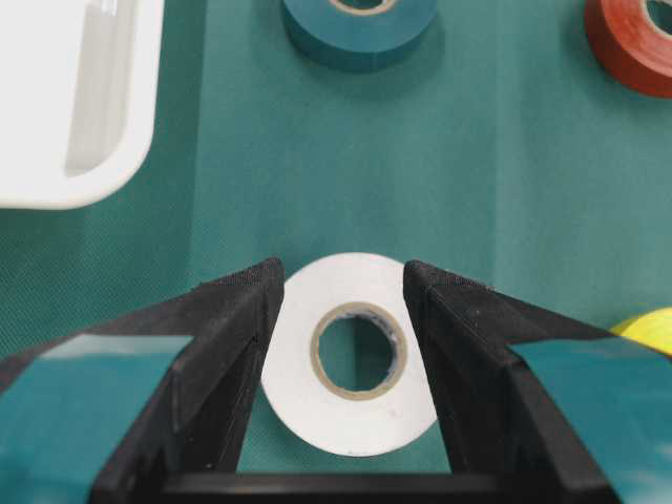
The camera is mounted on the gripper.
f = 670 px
distance camera to pixel (523,461) (mm): 82
pixel (341,23) farther than pixel (308,406) by (mm): 41
measured depth of the white tape at (352,352) (mm): 270
distance camera to pixel (273,255) (mm): 278
pixel (42,426) distance from lens (mm): 76
distance between the white tape at (352,352) and pixel (341,23) (mm): 140
pixel (252,272) depth (from camera) (mm): 150
